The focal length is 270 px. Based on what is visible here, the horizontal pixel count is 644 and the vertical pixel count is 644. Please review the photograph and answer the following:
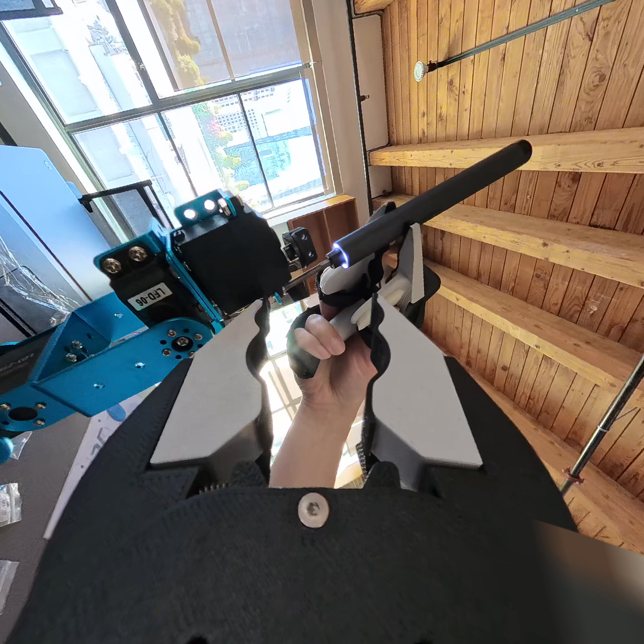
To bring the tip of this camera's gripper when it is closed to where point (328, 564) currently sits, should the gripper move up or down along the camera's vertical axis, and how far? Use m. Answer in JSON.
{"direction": "down", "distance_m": 0.054}

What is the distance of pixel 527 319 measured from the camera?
85.13 inches

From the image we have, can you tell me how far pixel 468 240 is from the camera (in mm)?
2653

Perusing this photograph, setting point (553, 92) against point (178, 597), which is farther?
point (553, 92)

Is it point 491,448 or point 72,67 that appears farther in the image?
point 72,67

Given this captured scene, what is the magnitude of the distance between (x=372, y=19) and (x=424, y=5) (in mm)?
655

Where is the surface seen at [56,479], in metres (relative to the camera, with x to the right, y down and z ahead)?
(-0.340, 0.202, 0.346)

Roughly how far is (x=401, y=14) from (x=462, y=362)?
3588mm

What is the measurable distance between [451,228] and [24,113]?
366.5cm

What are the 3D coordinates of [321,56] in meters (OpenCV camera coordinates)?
(-0.002, -2.531, 2.573)

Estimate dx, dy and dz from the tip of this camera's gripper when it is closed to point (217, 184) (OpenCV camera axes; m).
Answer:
(-1.191, -1.547, 2.919)

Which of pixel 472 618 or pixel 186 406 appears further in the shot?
pixel 186 406

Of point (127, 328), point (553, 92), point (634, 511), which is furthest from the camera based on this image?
point (634, 511)

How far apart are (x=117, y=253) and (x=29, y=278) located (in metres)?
0.505

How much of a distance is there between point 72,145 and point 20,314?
323.7cm

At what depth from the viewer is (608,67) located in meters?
1.384

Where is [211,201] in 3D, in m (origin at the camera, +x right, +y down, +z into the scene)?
(-0.050, -0.054, 0.122)

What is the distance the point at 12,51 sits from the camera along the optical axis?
2.122 meters

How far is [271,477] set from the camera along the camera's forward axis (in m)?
0.248

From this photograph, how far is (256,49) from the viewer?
8.597 feet

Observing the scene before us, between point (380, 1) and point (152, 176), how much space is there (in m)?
2.646

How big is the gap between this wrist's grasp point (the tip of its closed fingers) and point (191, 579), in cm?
12.5

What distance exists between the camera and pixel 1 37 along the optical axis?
6.809 ft

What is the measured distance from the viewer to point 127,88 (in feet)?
8.101

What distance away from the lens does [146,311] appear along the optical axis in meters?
0.113

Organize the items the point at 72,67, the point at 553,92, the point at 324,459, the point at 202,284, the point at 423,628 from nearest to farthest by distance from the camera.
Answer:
1. the point at 423,628
2. the point at 202,284
3. the point at 324,459
4. the point at 553,92
5. the point at 72,67

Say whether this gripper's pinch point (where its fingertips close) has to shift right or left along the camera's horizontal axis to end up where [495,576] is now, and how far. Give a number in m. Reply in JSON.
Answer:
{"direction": "right", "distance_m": 0.028}
